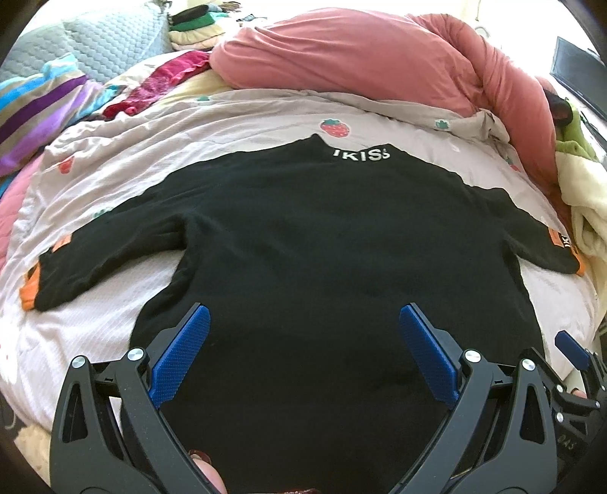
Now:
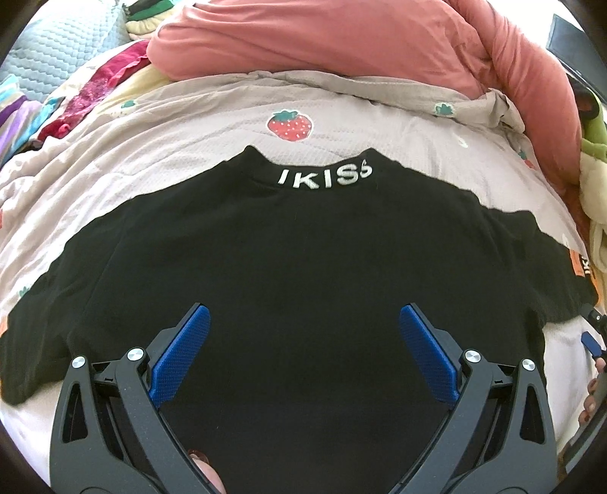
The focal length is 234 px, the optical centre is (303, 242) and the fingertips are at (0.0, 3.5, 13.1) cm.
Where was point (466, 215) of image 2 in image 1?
[452, 185]
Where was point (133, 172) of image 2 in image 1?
[223, 142]
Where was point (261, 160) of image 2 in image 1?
[322, 142]
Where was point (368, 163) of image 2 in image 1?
[387, 151]
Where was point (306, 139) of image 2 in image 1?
[347, 137]
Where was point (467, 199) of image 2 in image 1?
[454, 178]
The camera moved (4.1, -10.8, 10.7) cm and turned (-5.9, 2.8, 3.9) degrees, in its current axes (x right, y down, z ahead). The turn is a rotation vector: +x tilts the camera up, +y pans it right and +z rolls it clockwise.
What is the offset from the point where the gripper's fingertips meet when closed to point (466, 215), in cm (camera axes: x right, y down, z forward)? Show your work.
In image 1: (452, 185)
Lens distortion: too large to triangulate
Depth ≈ 19.1 cm
Right of the camera ≈ 16.3 cm
Down from the camera ≈ -2.7 cm
From the fingertips = (right, down, depth) − fingertips = (16.3, -2.7, 19.1) − (0.0, 3.5, 13.1) = (16.3, -6.2, 6.0) cm
Between the fingers? no
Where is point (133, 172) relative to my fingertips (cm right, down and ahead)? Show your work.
In image 1: (223, 142)
Lens distortion: too large to triangulate
Depth ≈ 21.5 cm
Right of the camera ≈ -20.2 cm
Down from the camera ≈ -8.3 cm
From the fingertips = (right, down, depth) − fingertips = (-20.2, -8.3, 21.5) − (0.0, 3.5, 13.1) = (-20.2, -11.8, 8.4) cm
Between the fingers? no
